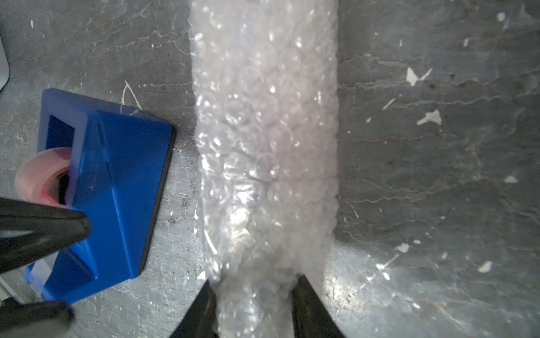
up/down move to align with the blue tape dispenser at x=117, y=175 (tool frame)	0.9 in up
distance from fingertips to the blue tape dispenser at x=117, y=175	4.7 in
